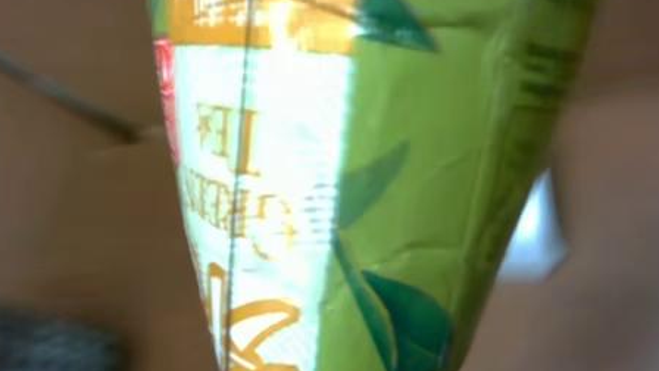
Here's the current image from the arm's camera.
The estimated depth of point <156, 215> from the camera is 68.7 cm.
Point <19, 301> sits 82.9 cm from the camera.
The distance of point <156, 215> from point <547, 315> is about 53.5 cm.
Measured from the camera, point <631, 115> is 37.6 cm away.
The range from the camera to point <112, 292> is 67.5 cm.
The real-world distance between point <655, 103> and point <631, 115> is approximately 1.7 cm.
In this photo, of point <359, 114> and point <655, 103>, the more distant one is point <655, 103>.
